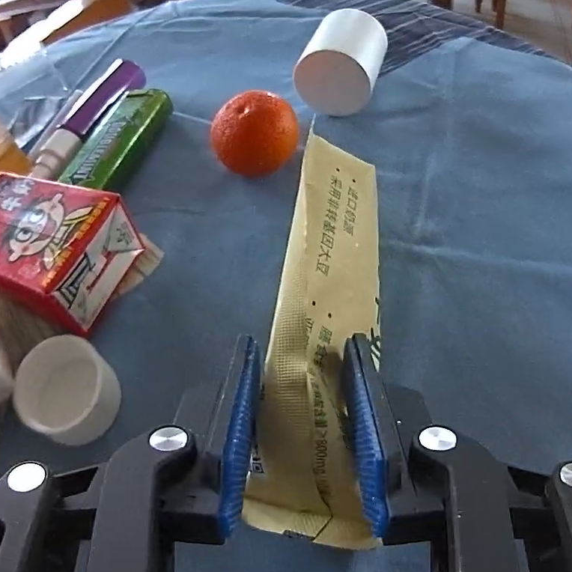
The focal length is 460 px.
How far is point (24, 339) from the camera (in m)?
0.140
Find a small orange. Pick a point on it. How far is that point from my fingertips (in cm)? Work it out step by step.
Where the fingertips would meet: pixel (296, 368), depth: about 12.9 cm
Small orange: pixel (256, 132), depth: about 17.5 cm
Forward = object depth - fingertip depth = 17.5 - 12.9 = 4.6 cm
Right of the fingertips: about -1.5 cm
Down from the fingertips: about -7.8 cm
Distance = sqrt(forward^2 + right^2 + down^2) = sqrt(4.6^2 + (-1.5)^2 + (-7.8)^2) = 9.2 cm
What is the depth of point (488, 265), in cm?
14.9
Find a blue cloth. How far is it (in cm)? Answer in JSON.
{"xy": [564, 308], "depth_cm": 13.3}
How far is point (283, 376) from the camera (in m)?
0.104
